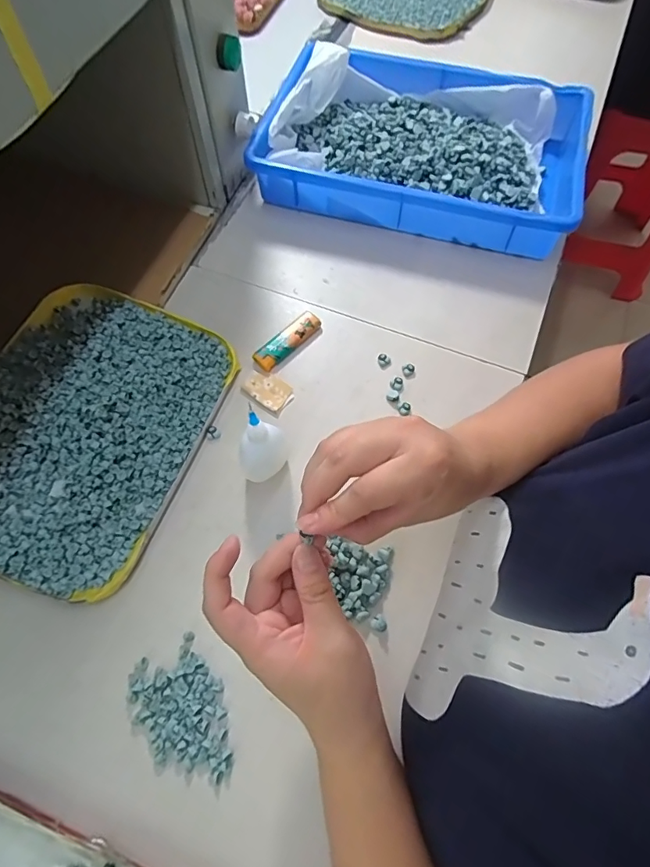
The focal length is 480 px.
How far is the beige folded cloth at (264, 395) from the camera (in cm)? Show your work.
Endpoints: (249, 376), (286, 405)
Physical size ≈ 4.6 cm
Size in the image = √((286 - 249)² + (405 - 376)²) = 47 px
Depth = focal length · physical size / size in the image = 480 · 4.6 / 47 = 47.0 cm
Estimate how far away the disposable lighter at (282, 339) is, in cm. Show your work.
Endpoints: (257, 366), (316, 316)
Physical size ≈ 7.8 cm
Size in the image = √((316 - 257)² + (366 - 316)²) = 77 px
Depth = focal length · physical size / size in the image = 480 · 7.8 / 77 = 48.6 cm
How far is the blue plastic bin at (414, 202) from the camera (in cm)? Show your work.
Endpoints: (244, 149), (583, 206)
Physical size ≈ 40.9 cm
Size in the image = √((583 - 244)² + (206 - 149)²) = 344 px
Depth = focal length · physical size / size in the image = 480 · 40.9 / 344 = 57.1 cm
